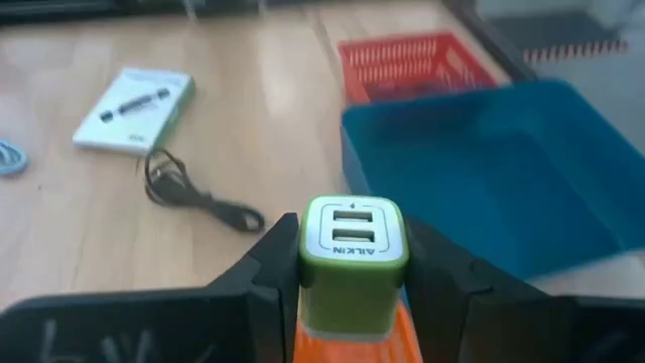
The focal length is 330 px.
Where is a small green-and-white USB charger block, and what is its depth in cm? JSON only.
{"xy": [353, 231], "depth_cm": 9.6}
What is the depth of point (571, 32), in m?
2.159
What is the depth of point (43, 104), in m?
0.375
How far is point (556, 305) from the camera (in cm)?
4.3
